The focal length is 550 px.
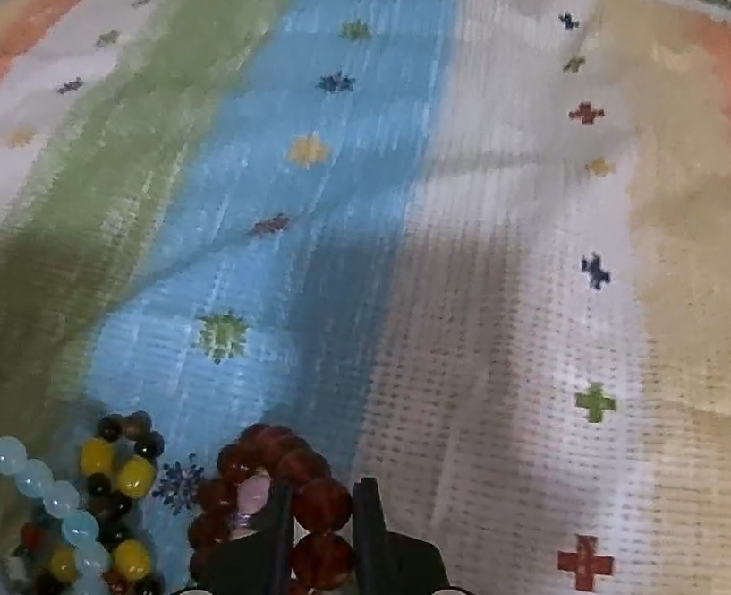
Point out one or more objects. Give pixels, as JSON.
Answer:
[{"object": "dark red bead bracelet", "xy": [320, 555]}]

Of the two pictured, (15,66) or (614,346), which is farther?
(15,66)

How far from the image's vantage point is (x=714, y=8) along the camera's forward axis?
387 mm

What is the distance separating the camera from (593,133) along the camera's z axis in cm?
26.5

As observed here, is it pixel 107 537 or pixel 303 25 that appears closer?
pixel 107 537

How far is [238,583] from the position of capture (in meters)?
0.08

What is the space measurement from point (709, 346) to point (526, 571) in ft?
0.40

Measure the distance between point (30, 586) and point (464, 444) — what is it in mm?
166

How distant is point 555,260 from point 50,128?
0.30 metres

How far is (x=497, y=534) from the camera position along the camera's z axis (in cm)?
16.0

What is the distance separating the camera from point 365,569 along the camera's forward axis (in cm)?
8.4

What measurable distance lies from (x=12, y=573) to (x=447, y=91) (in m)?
0.31

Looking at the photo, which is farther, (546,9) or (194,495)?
(546,9)

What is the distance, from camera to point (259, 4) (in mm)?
362

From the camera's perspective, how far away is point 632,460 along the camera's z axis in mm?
171

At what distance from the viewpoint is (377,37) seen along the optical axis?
1.067 feet

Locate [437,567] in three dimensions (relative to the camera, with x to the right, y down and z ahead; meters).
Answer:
(0.013, 0.046, 0.087)

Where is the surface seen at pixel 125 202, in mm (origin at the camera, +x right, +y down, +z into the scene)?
(-118, -50, 254)
